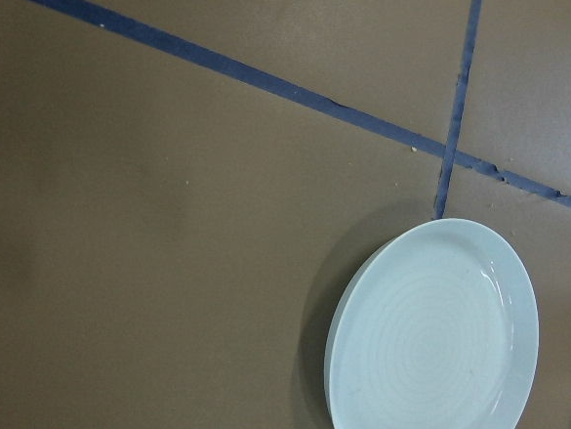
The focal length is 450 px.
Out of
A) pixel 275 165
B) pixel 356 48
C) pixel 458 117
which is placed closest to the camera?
pixel 275 165

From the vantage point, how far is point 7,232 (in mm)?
202

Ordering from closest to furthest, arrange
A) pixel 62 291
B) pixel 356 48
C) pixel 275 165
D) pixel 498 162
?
1. pixel 62 291
2. pixel 275 165
3. pixel 356 48
4. pixel 498 162

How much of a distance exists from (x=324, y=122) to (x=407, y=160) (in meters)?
0.068

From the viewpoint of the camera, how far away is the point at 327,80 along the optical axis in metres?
0.273

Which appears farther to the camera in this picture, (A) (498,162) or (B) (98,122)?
(A) (498,162)

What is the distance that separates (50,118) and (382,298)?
21.5cm

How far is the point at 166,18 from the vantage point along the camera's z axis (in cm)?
23.0

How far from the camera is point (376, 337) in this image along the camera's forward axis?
0.293 meters

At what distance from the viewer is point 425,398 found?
0.314 meters

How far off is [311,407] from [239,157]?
0.157 metres

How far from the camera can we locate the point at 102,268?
22.1 cm

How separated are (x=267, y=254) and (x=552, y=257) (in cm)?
26.2

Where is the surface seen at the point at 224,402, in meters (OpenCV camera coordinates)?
(-0.034, 0.104, 0.252)

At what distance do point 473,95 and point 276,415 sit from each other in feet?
0.841

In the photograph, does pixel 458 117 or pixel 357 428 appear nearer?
pixel 357 428

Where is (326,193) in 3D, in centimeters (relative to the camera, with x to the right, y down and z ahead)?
(2.5, -1.3, 27.6)

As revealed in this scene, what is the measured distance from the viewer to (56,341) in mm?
213

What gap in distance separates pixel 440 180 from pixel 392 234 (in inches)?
2.18

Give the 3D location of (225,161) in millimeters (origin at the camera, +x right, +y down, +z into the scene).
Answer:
(-32, -29, 247)

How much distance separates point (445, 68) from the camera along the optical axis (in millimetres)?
315

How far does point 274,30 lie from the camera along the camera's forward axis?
0.257m

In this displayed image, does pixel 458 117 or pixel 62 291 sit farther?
pixel 458 117
